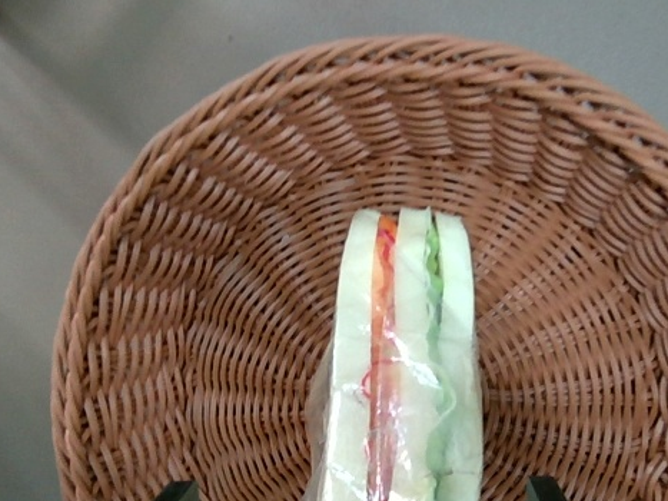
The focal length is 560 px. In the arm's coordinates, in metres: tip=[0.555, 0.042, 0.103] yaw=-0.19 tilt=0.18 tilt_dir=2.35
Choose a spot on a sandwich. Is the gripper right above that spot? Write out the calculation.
Sandwich: at (401, 433)
Where the gripper would land: (359, 461)
Offset right in the picture ≈ 0.012 m
Offset up in the picture ≈ 0.007 m
Picture right, in the arm's axes = (cos(yaw), sin(yaw)) = (cos(-0.19), sin(-0.19)) = (0.982, -0.189)
Picture up, in the arm's axes = (-sin(yaw), cos(yaw)) = (0.189, 0.982)
Move = offset right × picture right + offset up × picture up = 0.012 × (0.982, -0.189) + 0.007 × (0.189, 0.982) = (0.013, 0.005) m
New position = tip + move = (0.555, 0.042) + (0.013, 0.005) = (0.568, 0.047) m
Distance to move = √(0.013² + 0.005²) = 0.014 m
Lined up (within 0.02 m)? 0.014 < 0.02, so yes
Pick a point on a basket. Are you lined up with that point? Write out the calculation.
Basket: at (198, 304)
Where the gripper would land: (359, 461)
Offset right in the picture ≈ -0.103 m
Offset up in the picture ≈ 0.036 m
Picture right, in the arm's axes = (cos(yaw), sin(yaw)) = (cos(-0.19), sin(-0.19)) = (0.982, -0.189)
Picture up, in the arm's axes = (-sin(yaw), cos(yaw)) = (0.189, 0.982)
Move = offset right × picture right + offset up × picture up = -0.103 × (0.982, -0.189) + 0.036 × (0.189, 0.982) = (-0.094, 0.055) m
New position = tip + move = (0.555, 0.042) + (-0.094, 0.055) = (0.461, 0.097) m
Distance to move = √((-0.094)² + 0.055²) = 0.109 m
Lined up (within 0.02 m)? 0.109 ≥ 0.02, so no
